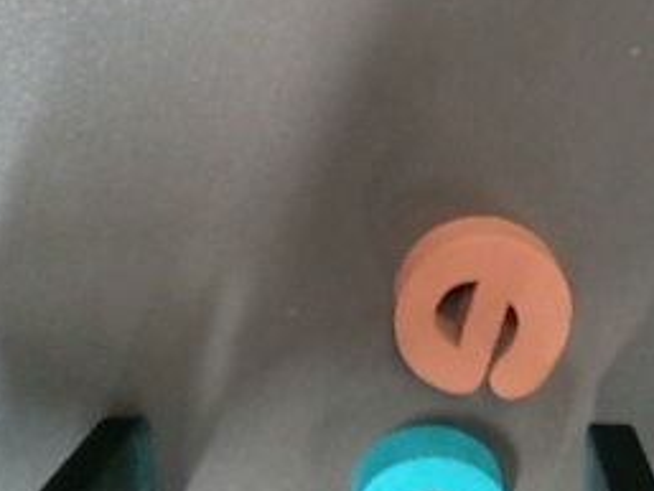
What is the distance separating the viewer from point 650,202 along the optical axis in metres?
0.142

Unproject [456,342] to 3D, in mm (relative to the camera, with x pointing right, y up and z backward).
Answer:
(19, -14, -145)

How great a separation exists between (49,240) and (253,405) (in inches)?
1.54

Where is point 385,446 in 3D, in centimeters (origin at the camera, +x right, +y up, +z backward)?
(0.9, -3.1, -15.8)

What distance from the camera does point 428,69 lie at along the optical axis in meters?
0.135

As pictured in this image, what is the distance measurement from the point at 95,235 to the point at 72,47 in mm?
27

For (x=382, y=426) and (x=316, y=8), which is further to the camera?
(x=382, y=426)

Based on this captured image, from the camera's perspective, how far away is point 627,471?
0.137 metres

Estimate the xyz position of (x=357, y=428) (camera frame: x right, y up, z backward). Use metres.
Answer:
(0.005, -0.028, -0.158)

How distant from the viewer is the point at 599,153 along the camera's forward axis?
14.0 centimetres

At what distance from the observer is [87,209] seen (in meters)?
0.144

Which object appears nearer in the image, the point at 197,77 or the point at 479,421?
the point at 197,77

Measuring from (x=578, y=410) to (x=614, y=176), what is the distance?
39mm

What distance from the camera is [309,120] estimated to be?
13.8cm

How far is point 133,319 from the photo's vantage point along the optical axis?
0.496 ft

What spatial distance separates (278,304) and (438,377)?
2.6 centimetres

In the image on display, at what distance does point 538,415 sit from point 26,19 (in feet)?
0.315

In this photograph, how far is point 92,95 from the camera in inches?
5.41

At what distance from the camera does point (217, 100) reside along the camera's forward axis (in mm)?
138
